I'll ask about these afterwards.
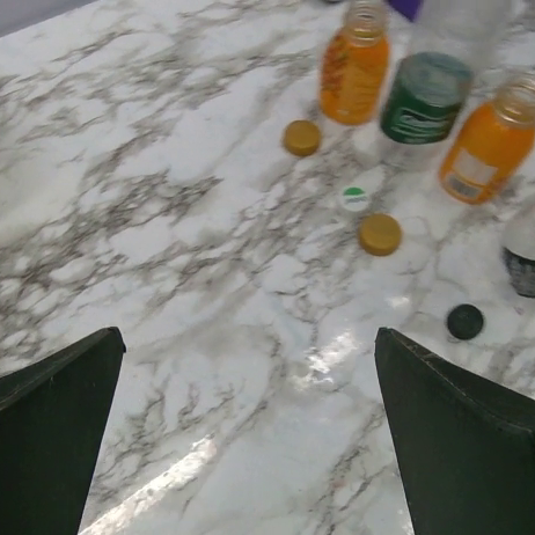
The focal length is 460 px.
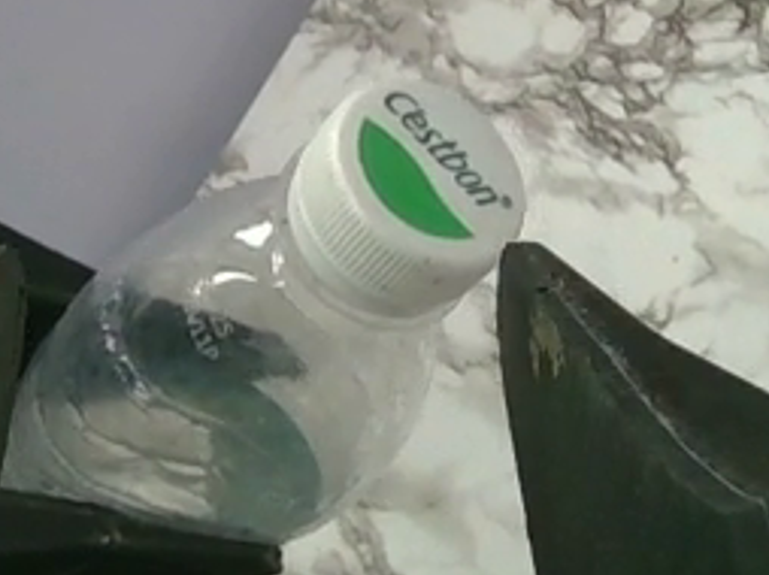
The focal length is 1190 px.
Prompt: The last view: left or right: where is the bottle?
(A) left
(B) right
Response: A

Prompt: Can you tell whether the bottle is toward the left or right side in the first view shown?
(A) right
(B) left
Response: A

